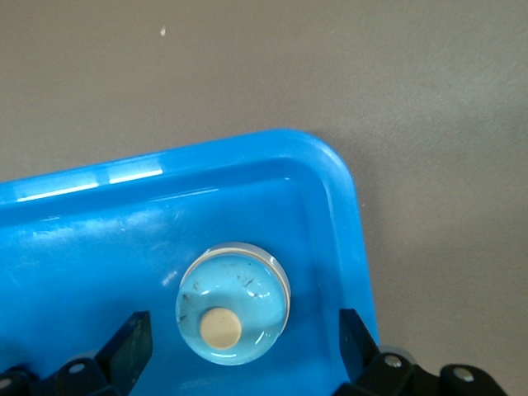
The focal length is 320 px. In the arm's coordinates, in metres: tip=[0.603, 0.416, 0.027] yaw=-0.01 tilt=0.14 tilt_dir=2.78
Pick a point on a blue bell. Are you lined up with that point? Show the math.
Blue bell: at (233, 303)
Where the gripper would land: (244, 315)
Offset right in the image ≈ -0.003 m
Offset up in the image ≈ 0.011 m
Image right, in the arm's axes = (cos(yaw), sin(yaw)) = (cos(-0.01), sin(-0.01)) = (1.000, -0.010)
Image up, in the arm's axes = (-sin(yaw), cos(yaw)) = (0.010, 1.000)
Move = offset right × image right + offset up × image up = -0.003 × (1.000, -0.010) + 0.011 × (0.010, 1.000) = (-0.003, 0.011) m
Goal = tip + move = (0.603, 0.416) + (-0.003, 0.011) = (0.600, 0.427) m
Length of the move = √((-0.003)² + 0.011²) = 0.011 m
Lined up (within 0.02 m)? 0.011 < 0.02, so yes
